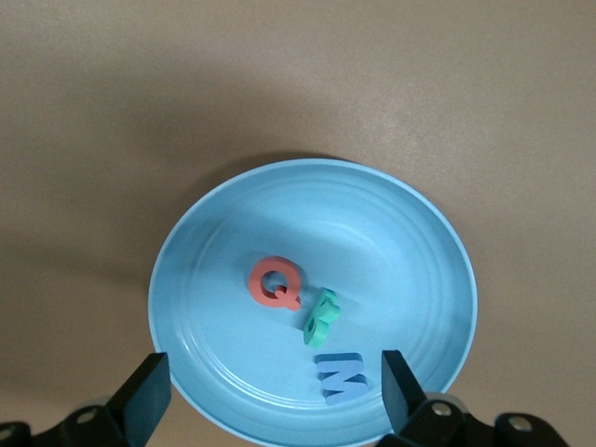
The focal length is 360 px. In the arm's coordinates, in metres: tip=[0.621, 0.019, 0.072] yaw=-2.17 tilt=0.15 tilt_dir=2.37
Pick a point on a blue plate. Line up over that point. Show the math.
Blue plate: pixel (365, 237)
Going straight down, the gripper lands at: (284, 292)
Gap right in the picture ≈ 0.050 m
Gap up in the picture ≈ 0.034 m
Picture right, in the arm's axes = (cos(yaw), sin(yaw)) = (cos(-2.17), sin(-2.17)) = (-0.564, -0.826)
Picture up, in the arm's axes = (-sin(yaw), cos(yaw)) = (0.826, -0.564)
Move = gap right * picture right + gap up * picture up = 0.050 * (-0.564, -0.826) + 0.034 * (0.826, -0.564) = (0.000, -0.060) m
Goal = tip + move = (0.621, 0.019) + (0.000, -0.060) = (0.621, -0.041) m
Distance to move = sqrt(0.000^2 + (-0.060)^2) = 0.060 m
Lined up already (within 0.02 m)? 0.060 >= 0.02, so no
